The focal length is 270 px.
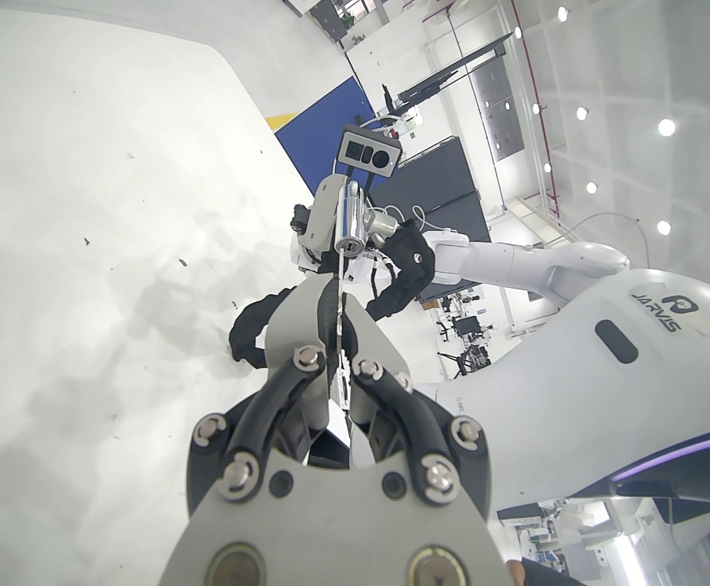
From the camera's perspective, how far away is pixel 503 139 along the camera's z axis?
5.42 m

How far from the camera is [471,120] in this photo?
5321mm

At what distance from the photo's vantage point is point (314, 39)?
14.793 ft

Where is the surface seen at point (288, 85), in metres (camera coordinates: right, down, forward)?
(-0.589, -2.469, 2.993)

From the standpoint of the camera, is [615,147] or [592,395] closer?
[592,395]

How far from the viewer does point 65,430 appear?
0.547 feet

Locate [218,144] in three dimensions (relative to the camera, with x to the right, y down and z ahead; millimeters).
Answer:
(-210, -266, 450)

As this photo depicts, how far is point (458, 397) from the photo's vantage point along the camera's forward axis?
438 mm

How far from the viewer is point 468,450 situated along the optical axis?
0.07 m

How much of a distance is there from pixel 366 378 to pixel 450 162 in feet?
13.21

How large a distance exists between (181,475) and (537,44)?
283.54 inches

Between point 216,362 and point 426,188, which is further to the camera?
point 426,188

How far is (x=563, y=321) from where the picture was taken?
392mm

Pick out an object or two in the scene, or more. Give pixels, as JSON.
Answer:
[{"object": "keyhole", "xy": [350, 247]}, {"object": "key", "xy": [340, 286]}, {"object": "lock", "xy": [350, 216]}]

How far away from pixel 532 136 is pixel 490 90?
1.28 m

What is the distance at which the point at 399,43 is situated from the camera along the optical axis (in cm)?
517.9

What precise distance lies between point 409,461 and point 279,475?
3.1 cm
